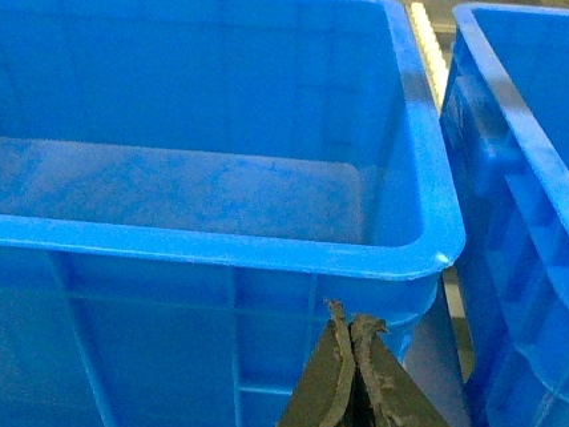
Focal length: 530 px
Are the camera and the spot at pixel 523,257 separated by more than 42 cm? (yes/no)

No

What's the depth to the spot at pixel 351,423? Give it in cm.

8.1 cm

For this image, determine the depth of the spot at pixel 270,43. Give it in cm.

45.0 cm

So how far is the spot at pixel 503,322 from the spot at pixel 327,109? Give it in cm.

26.7 cm

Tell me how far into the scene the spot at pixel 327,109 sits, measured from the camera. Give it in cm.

48.2 cm

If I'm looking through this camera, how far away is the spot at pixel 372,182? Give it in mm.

396 mm

